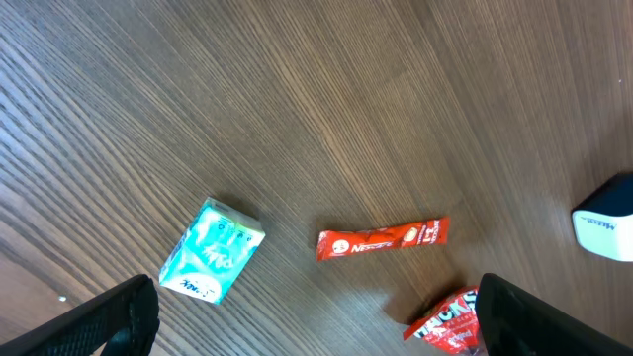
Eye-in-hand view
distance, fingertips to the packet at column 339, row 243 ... 0.206 m
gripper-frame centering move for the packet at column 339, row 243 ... 0.021 m right, 0.113 m down
